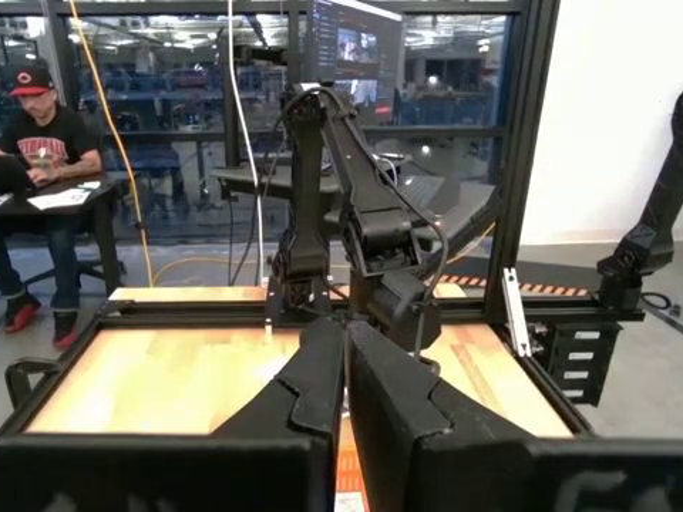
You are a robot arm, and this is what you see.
[request] The table at <57, 204> is less than 1m from camera, true?
[reply] No.
[request] More than 2m between the camera and point <619, 201>?
[reply] Yes.
[request] the camera and point <308, 292> less than 0.51m apart?
[reply] No.
[request] whether point <384, 189> is farther from the viewer than point <367, 417>
[reply] Yes.
[request] How far off is point <458, 66> from whoever took this picture, in meters? Number only.
[reply] 3.51
[request] What's the as-the-crow-flies distance from the table at <57, 204> to point <308, 292>, in meters? Number only.
[reply] 1.47
[request] Looking at this photo, what's the depth of point <298, 416>, in meters? Number only.
[reply] 0.06
